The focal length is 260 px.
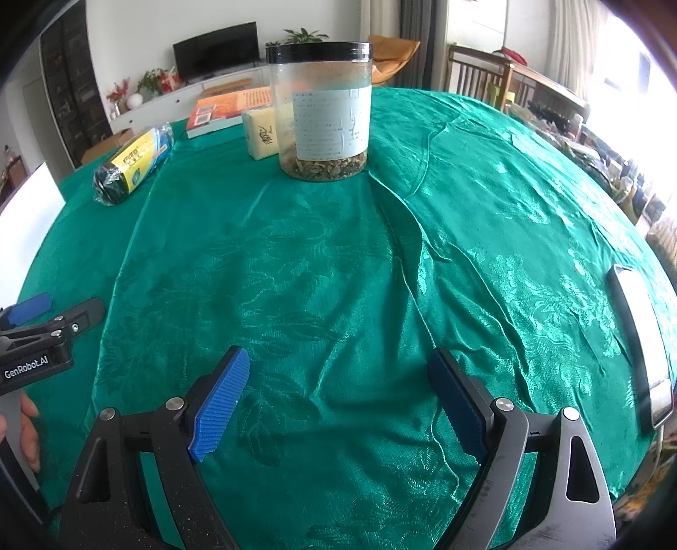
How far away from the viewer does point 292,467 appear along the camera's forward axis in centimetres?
8.7

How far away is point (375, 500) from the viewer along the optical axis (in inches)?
3.05

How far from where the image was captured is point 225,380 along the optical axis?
0.284 feet

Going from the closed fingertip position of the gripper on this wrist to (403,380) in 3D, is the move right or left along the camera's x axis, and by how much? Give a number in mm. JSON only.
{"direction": "right", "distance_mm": 30}

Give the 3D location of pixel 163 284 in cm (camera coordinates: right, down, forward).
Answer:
(-11.4, 0.3, 14.7)

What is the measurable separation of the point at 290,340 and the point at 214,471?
7.6cm

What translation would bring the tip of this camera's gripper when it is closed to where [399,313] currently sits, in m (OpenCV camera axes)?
(0.032, -0.019, 0.003)

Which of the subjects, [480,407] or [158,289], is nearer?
[480,407]

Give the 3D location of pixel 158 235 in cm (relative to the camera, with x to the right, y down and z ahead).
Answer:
(-14.5, -3.7, 17.8)

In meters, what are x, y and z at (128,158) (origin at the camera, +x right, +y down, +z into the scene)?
(-0.230, -0.135, 0.200)

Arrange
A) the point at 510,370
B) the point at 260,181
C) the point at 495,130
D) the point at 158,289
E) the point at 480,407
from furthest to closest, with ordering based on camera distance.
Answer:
the point at 495,130 > the point at 260,181 > the point at 158,289 > the point at 510,370 > the point at 480,407

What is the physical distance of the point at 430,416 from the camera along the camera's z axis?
99 mm

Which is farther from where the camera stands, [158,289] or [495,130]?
[495,130]

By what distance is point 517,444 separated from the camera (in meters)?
0.048

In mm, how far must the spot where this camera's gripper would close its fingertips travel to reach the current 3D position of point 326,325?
15

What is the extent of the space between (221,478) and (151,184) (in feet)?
0.977

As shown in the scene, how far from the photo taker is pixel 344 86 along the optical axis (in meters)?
0.148

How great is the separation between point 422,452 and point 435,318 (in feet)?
0.226

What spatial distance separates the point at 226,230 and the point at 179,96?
9.360 ft

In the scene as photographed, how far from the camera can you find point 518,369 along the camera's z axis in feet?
0.349

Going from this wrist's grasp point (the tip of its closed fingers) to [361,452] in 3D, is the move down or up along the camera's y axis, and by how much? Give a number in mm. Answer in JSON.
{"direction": "down", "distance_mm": 35}

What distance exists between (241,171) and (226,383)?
209 millimetres

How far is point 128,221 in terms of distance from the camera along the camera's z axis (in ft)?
0.635

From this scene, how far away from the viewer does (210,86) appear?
1839 mm

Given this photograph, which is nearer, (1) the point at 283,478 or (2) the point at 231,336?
(1) the point at 283,478

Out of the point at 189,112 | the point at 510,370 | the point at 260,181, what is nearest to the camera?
the point at 510,370

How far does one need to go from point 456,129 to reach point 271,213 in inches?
12.09
